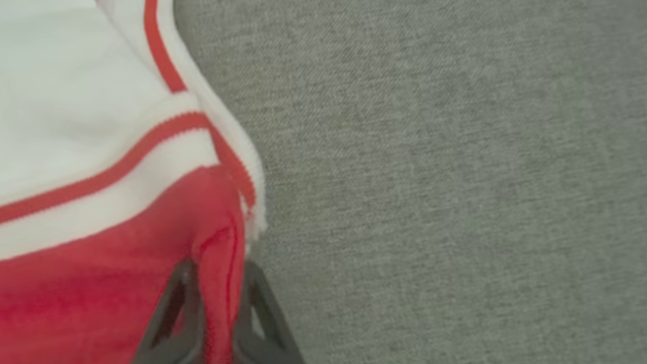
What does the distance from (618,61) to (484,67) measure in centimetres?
4.0

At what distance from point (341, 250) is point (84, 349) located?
0.073 m

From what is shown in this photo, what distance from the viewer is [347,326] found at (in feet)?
0.435

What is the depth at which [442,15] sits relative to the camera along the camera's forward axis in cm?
16.6

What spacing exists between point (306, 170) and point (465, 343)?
61 millimetres

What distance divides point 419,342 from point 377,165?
48 mm

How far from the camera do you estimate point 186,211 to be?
0.108m

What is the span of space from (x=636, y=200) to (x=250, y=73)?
0.111 meters

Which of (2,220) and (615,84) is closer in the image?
(2,220)

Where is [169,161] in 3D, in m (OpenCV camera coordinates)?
(-0.034, -0.005, 0.109)

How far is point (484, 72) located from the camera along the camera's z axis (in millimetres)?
162

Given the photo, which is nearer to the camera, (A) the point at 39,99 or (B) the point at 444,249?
(A) the point at 39,99

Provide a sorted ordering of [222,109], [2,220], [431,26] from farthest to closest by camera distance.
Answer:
[431,26], [222,109], [2,220]

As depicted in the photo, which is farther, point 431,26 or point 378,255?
point 431,26

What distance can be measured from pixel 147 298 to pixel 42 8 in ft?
0.278

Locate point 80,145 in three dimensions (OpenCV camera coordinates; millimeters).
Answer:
(-61, -10, 119)

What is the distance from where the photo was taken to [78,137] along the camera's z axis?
0.389 feet

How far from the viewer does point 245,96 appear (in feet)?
0.478

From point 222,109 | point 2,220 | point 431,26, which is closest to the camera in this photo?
point 2,220

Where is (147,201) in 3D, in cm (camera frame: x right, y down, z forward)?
(-4.0, 0.4, 11.2)

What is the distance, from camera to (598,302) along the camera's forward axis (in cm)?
14.9

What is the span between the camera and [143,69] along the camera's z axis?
0.125 metres

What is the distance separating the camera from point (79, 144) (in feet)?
0.389
